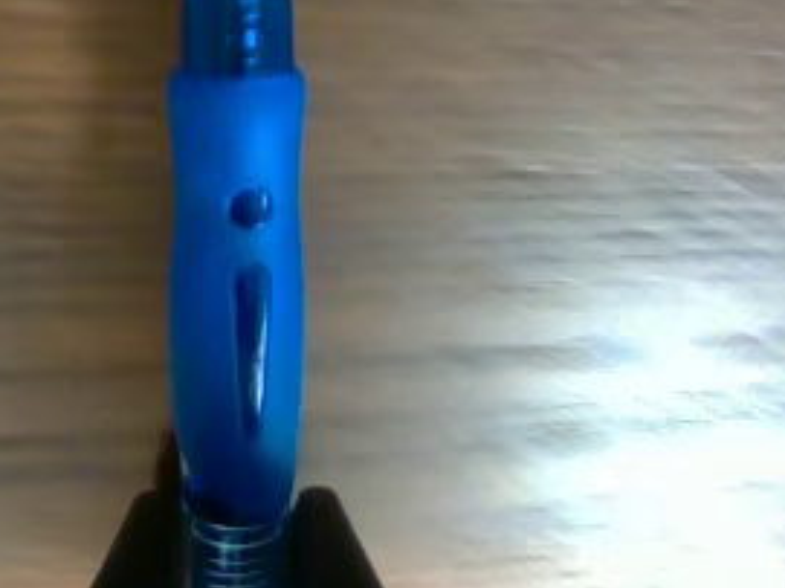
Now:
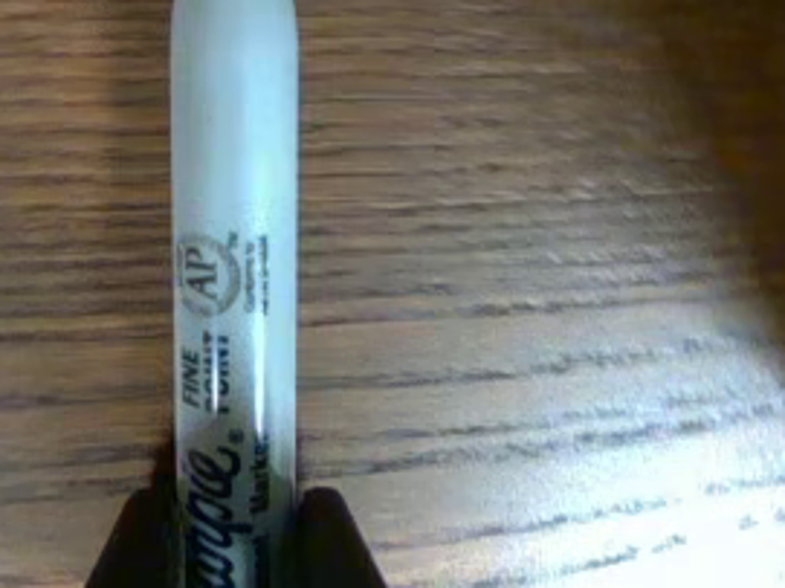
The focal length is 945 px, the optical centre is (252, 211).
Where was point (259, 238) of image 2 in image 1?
moved
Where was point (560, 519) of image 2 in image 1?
out of view
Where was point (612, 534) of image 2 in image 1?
out of view
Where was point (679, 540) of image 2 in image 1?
out of view
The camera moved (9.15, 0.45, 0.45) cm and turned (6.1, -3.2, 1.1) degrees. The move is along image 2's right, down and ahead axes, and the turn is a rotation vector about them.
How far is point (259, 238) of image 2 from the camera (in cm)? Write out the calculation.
In image 1: it moved, so can't triangulate
Depth by eye ≈ 7.8 cm
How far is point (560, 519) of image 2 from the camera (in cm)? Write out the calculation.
In image 1: out of view, so can't triangulate
Depth by eye ≈ 10.3 cm
